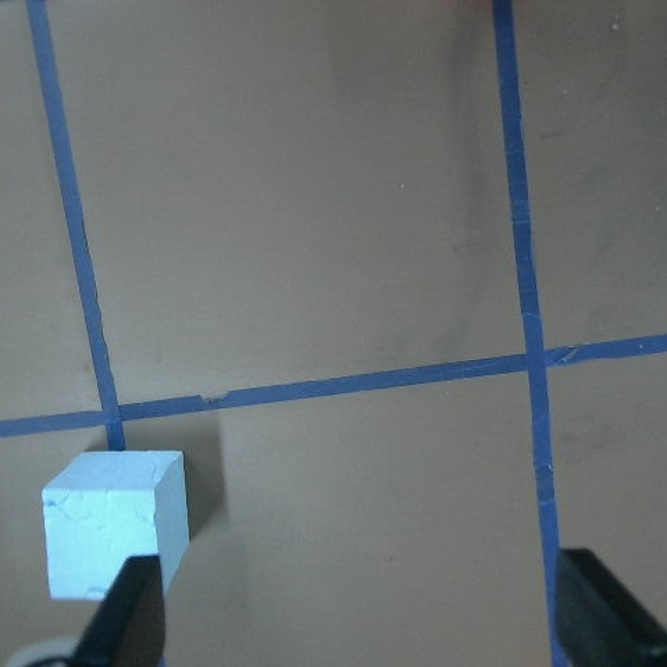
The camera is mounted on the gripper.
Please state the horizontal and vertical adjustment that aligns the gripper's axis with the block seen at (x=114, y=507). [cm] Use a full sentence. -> Aligning the claw with the block seen at (x=114, y=507) in the tool frame takes 10.9 cm left and 4.8 cm down.
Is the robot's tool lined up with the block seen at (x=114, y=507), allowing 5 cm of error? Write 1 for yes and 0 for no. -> 0
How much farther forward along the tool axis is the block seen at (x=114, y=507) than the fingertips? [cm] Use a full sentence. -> Only counting the approach direction, the block seen at (x=114, y=507) is forward of the fingertip plane by 15.9 cm.
